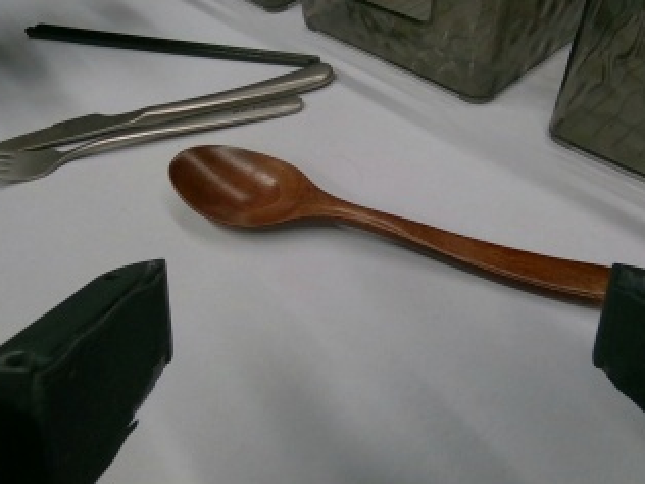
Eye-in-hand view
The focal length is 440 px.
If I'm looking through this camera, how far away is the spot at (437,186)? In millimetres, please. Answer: about 187 millimetres
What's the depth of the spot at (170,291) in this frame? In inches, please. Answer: about 6.8 inches
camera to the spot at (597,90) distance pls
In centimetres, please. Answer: about 17.2 centimetres
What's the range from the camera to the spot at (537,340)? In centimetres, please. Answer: about 13.9 centimetres
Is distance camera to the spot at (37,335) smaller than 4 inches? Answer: yes
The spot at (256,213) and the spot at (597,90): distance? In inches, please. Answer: about 5.7 inches
